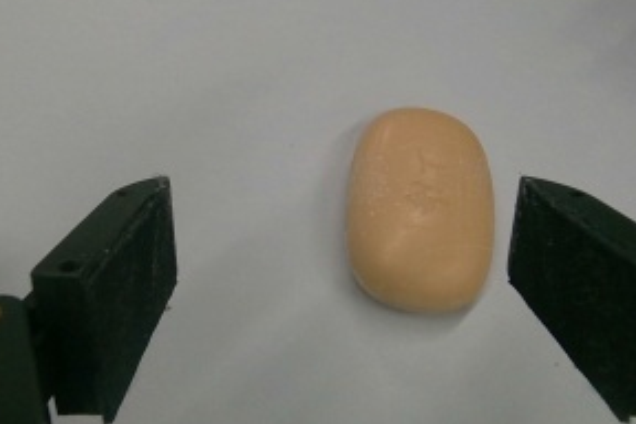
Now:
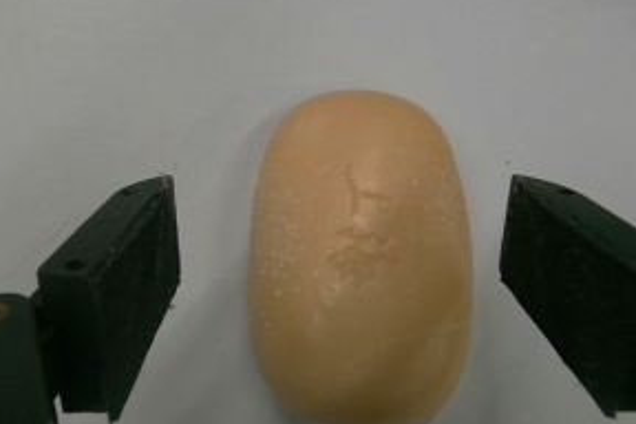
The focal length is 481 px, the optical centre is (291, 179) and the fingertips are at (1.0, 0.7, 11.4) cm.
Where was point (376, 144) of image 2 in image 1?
[436, 137]
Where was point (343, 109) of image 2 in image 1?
[414, 115]
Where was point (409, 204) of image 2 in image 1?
[457, 173]
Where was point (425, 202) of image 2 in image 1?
[467, 174]
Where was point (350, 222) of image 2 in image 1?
[419, 178]
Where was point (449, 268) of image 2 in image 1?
[480, 212]
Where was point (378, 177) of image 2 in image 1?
[438, 155]
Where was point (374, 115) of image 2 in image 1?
[435, 121]
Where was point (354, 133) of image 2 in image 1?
[422, 129]
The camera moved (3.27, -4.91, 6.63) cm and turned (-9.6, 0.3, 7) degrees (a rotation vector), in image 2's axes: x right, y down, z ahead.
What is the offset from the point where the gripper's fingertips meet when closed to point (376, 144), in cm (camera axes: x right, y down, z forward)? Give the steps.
Same point in image 1: (436, 137)
Lens distortion: small
Corrected for the turn = (436, 137) rotated by (9.6, -0.3, -7) degrees = (427, 36)
Parallax in y = 36 - 144 = -108 px
Pixels from centre = 36 - 179 = -143 px
Depth = (focal length * move down - pixels from centre * move ahead) / parallax = (481 * (-4.91) - (-143) * 6.63) / (-108) = (-2361.71 - (-948.09)) / (-108) = -1413.62 / (-108) = 13.1 cm
Right of the camera = (x - centre x) * depth / focal length = (376 - 291) * 13.1 / 481 = 2.3 cm
Down from the camera = (y - centre y) * depth / focal length = (144 - 179) * 13.1 / 481 = -1.0 cm
Offset = (right, down, depth) - fingertips = (2.3, -1.0, 13.1) - (1.0, 0.7, 11.4) = (1.3, -1.7, 1.7) cm
Between the fingers? no
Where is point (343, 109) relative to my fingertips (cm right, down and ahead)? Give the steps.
Same point in image 1: (414, 115)
Lens distortion: small
Corrected for the turn = (414, 115) rotated by (9.6, -0.3, -7) degrees = (402, 15)
Parallax in y = 15 - 109 = -94 px
Pixels from centre = 15 - 179 = -164 px
Depth = (focal length * move down - pixels from centre * move ahead) / parallax = (481 * (-4.91) - (-164) * 6.63) / (-94) = (-2361.71 - (-1087.32)) / (-94) = -1274.39 / (-94) = 13.6 cm
Right of the camera = (x - centre x) * depth / focal length = (343 - 291) * 13.6 / 481 = 1.5 cm
Down from the camera = (y - centre y) * depth / focal length = (109 - 179) * 13.6 / 481 = -2.0 cm
Offset = (right, down, depth) - fingertips = (1.5, -2.0, 13.6) - (1.0, 0.7, 11.4) = (0.5, -2.7, 2.2) cm
Between the fingers? no
